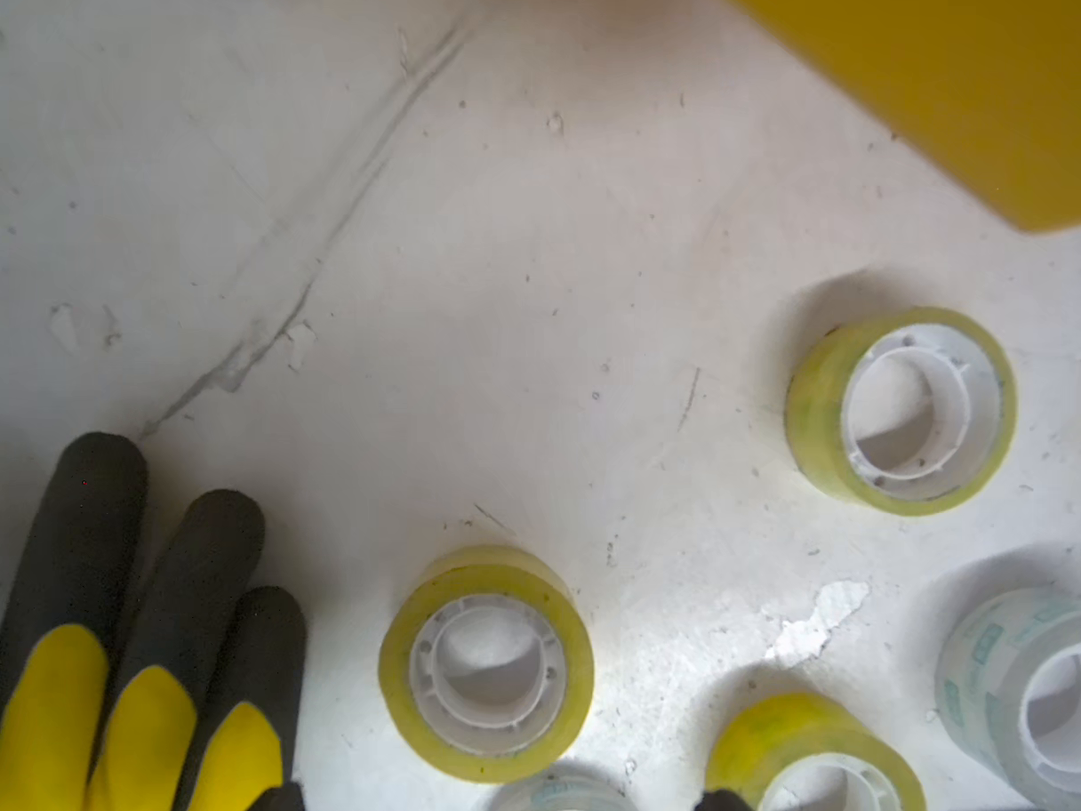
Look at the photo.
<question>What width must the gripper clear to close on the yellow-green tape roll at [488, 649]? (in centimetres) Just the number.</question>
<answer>4.9</answer>
